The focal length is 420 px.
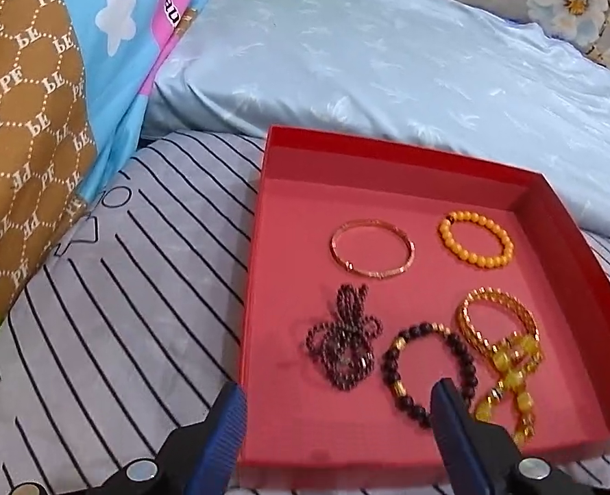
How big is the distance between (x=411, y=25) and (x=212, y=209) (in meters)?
0.588

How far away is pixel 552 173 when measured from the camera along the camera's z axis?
371 mm

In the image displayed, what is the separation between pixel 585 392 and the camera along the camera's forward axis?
0.739 feet

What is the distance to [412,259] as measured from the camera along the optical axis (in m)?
0.289

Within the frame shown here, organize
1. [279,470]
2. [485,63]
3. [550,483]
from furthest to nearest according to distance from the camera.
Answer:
[485,63], [279,470], [550,483]

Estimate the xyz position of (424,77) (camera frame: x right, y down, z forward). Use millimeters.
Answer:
(143, -211, 474)

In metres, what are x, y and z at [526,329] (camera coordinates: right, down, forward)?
(0.152, 0.055, 0.258)

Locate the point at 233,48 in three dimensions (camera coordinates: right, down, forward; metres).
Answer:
(-0.083, -0.226, 0.437)

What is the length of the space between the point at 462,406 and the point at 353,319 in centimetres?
14.4

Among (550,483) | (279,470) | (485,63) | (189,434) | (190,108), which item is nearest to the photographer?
(550,483)

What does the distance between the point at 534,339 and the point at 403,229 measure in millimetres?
129

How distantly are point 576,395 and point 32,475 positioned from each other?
322mm

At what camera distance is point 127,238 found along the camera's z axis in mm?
270

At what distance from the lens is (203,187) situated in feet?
1.050

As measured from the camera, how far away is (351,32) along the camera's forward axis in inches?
22.01

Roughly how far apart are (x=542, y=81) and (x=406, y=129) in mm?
467

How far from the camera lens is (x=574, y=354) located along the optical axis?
248 millimetres

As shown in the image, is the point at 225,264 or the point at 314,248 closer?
the point at 225,264

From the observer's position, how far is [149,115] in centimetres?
38.0

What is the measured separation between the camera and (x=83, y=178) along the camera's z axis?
11.46 inches

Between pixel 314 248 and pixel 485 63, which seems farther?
pixel 485 63

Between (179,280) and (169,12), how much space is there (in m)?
0.325

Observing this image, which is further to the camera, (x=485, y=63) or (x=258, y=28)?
(x=485, y=63)
